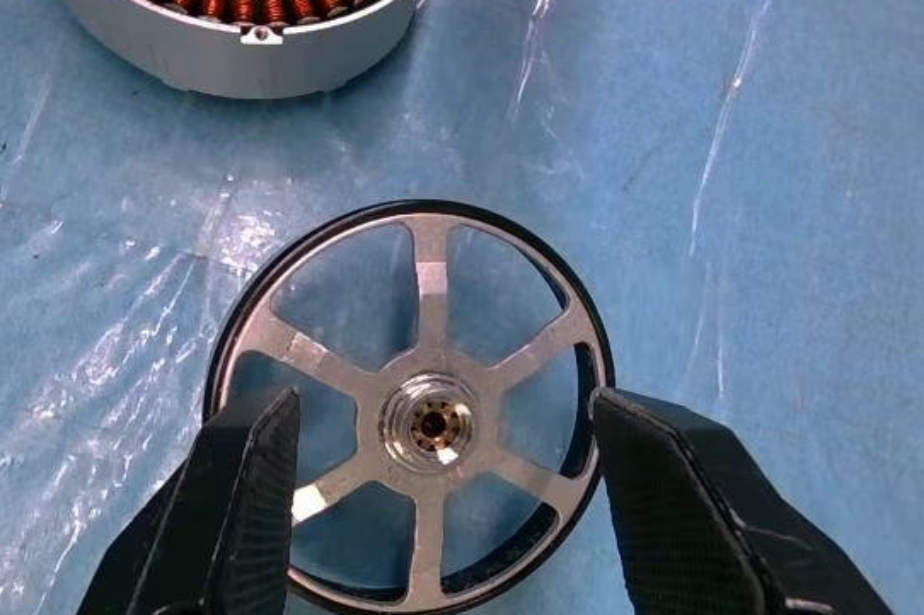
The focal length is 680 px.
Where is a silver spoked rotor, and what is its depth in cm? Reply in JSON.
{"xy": [430, 411], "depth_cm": 12.8}
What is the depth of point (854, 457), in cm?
18.1
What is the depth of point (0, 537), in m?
0.134
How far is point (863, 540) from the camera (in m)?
0.176
